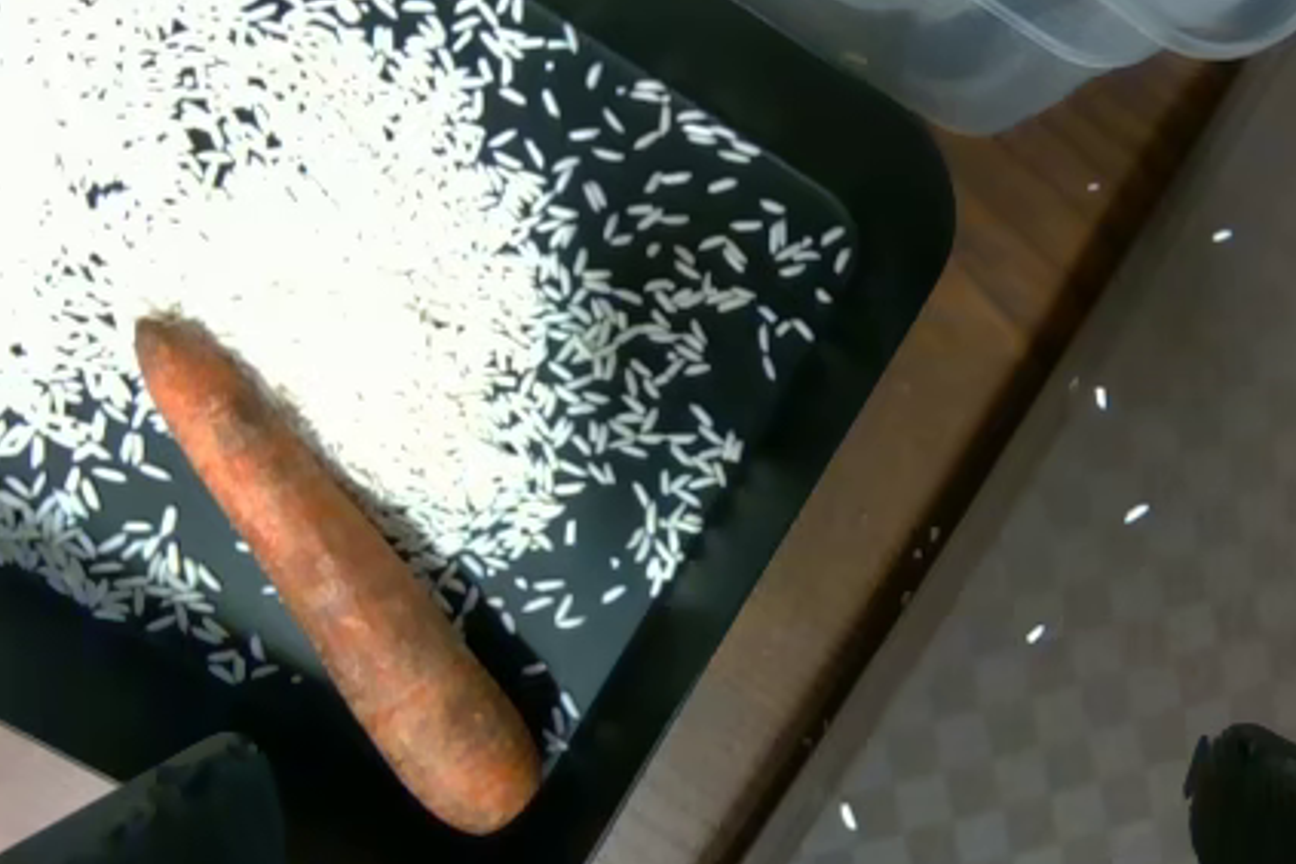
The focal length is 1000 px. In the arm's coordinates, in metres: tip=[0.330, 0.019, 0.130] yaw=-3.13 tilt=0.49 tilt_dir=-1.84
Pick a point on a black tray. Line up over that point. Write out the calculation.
Black tray: at (660, 693)
Spot straight below the gripper: (636, 585)
Gap right in the picture ≈ 0.004 m
Gap up in the picture ≈ -0.020 m
Picture right, in the arm's axes = (cos(yaw), sin(yaw)) = (cos(-3.13), sin(-3.13)) = (-1.000, -0.012)
Picture up, in the arm's axes = (-sin(yaw), cos(yaw)) = (0.012, -1.000)
Move = gap right * picture right + gap up * picture up = 0.004 * (-1.000, -0.012) + (-0.020) * (0.012, -1.000) = (-0.004, 0.020) m
Goal = tip + move = (0.330, 0.019) + (-0.004, 0.020) = (0.326, 0.039) m
Length of the move = sqrt((-0.004)^2 + 0.020^2) = 0.02040 m
Lined up to begin with (within 0.02 m)? 0.02040 >= 0.02, so no
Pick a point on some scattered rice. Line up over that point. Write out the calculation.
Scattered rice: at (105, 157)
Spot straight below the gripper: (636, 585)
Gap right in the picture ≈ -0.116 m
Gap up in the picture ≈ 0.093 m
Picture right, in the arm's axes = (cos(yaw), sin(yaw)) = (cos(-3.13), sin(-3.13)) = (-1.000, -0.012)
Picture up, in the arm's axes = (-sin(yaw), cos(yaw)) = (0.012, -1.000)
Move = gap right * picture right + gap up * picture up = -0.116 * (-1.000, -0.012) + 0.093 * (0.012, -1.000) = (0.117, -0.092) m
Goal = tip + move = (0.330, 0.019) + (0.117, -0.092) = (0.447, -0.073) m
Length of the move = sqrt(0.117^2 + (-0.092)^2) = 0.149 m
Lined up to begin with (within 0.02 m)? 0.149 >= 0.02, so no
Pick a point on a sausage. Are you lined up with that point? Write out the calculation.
Sausage: at (338, 580)
Spot straight below the gripper: (636, 585)
Gap right in the picture ≈ -0.062 m
Gap up in the picture ≈ 0.005 m
Picture right, in the arm's axes = (cos(yaw), sin(yaw)) = (cos(-3.13), sin(-3.13)) = (-1.000, -0.012)
Picture up, in the arm's axes = (-sin(yaw), cos(yaw)) = (0.012, -1.000)
Move = gap right * picture right + gap up * picture up = -0.062 * (-1.000, -0.012) + 0.005 * (0.012, -1.000) = (0.062, -0.004) m
Goal = tip + move = (0.330, 0.019) + (0.062, -0.004) = (0.392, 0.015) m
Length of the move = sqrt(0.062^2 + (-0.004)^2) = 0.062 m
Lined up (within 0.02 m)? 0.062 >= 0.02, so no
